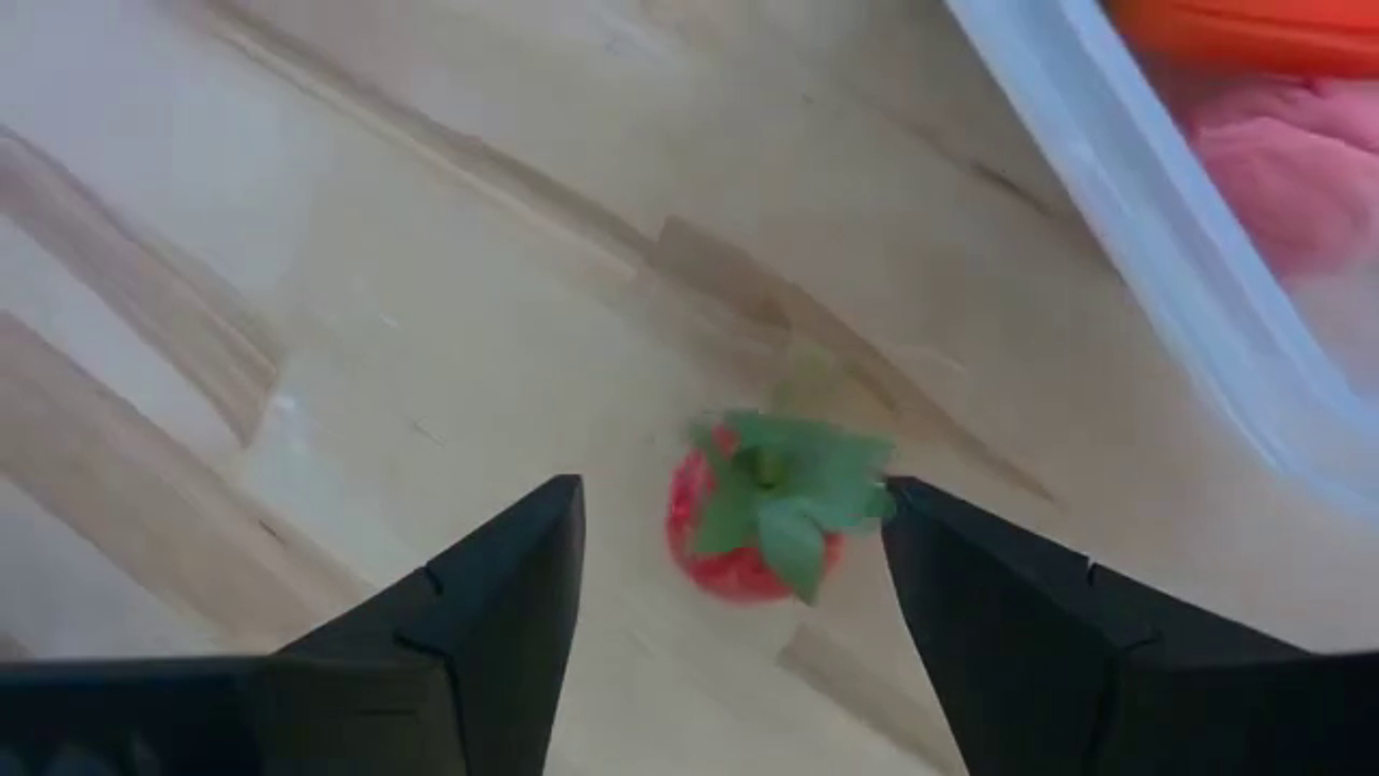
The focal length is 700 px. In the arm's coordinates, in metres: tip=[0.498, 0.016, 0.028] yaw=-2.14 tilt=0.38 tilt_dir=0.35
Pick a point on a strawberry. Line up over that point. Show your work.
Strawberry: pixel (759, 514)
Spot straight below the gripper: (780, 475)
Offset right in the image ≈ -0.003 m
Offset up in the image ≈ -0.007 m
Image right, in the arm's axes = (cos(yaw), sin(yaw)) = (cos(-2.14), sin(-2.14)) = (-0.539, -0.842)
Image up, in the arm's axes = (-sin(yaw), cos(yaw)) = (0.842, -0.539)
Move = offset right × image right + offset up × image up = -0.003 × (-0.539, -0.842) + (-0.007) × (0.842, -0.539) = (-0.004, 0.006) m
Goal = tip + move = (0.498, 0.016) + (-0.004, 0.006) = (0.494, 0.022) m
Distance to move = √((-0.004)² + 0.006²) = 0.007 m
Lined up to begin with (within 0.02 m)? 0.007 < 0.02, so yes
